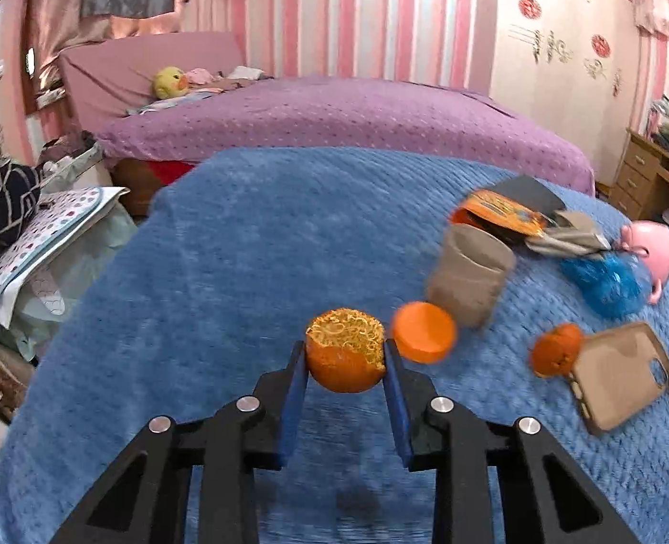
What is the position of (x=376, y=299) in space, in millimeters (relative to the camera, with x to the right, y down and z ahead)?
(29, 19, 199)

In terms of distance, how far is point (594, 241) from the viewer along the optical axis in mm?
178

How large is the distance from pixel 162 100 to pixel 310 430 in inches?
73.42

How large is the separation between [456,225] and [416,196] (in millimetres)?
129

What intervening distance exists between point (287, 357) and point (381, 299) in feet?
0.249

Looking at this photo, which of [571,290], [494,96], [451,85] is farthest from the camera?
[451,85]

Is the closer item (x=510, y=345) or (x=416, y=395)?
(x=416, y=395)

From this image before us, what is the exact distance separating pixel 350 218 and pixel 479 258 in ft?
0.417

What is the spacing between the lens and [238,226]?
0.253 meters

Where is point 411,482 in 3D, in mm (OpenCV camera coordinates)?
(36, 99, 110)

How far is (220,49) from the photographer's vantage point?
6.176 feet

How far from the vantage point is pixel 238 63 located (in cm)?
221.0

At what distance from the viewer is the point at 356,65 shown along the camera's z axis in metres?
2.234

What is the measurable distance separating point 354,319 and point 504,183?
0.993ft

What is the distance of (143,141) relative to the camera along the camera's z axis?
2.990ft

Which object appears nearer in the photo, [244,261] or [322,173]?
[244,261]

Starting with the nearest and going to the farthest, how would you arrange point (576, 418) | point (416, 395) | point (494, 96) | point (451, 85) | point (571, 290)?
point (416, 395) < point (576, 418) < point (571, 290) < point (494, 96) < point (451, 85)

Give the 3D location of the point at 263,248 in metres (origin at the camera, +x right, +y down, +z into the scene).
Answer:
(-0.057, -0.019, 0.232)

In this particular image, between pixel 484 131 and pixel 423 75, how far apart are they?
1.994 meters

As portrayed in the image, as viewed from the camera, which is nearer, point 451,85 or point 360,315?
point 360,315

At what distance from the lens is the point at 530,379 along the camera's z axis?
147 mm

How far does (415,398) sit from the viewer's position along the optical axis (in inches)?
3.08

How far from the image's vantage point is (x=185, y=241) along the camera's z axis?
233mm
